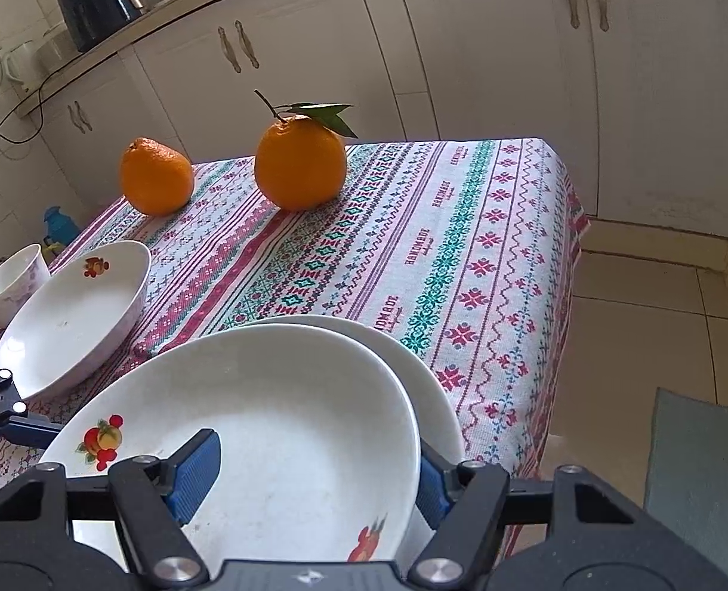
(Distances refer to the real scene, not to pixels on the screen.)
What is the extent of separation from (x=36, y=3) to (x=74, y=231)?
123.6 centimetres

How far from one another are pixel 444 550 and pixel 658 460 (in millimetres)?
808

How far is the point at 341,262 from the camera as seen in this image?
31.5 centimetres

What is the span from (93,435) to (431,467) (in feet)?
0.493

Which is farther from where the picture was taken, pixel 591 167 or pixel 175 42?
pixel 175 42

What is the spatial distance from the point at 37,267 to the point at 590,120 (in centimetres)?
101.9

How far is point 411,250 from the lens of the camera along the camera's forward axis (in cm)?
30.7

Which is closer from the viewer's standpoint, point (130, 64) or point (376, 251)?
point (376, 251)

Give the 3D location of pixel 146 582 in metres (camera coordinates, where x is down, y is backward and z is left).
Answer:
(0.041, -0.048, 0.030)

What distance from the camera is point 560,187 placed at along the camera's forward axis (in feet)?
1.151

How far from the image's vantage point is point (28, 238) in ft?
5.017

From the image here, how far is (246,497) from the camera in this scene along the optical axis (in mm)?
149

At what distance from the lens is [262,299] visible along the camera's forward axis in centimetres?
30.5

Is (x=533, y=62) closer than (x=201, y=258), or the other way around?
(x=201, y=258)

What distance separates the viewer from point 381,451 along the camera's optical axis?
13.2 centimetres

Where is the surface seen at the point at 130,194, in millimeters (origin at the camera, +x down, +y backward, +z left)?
(-119, -440, 255)

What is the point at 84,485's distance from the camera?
0.075 m
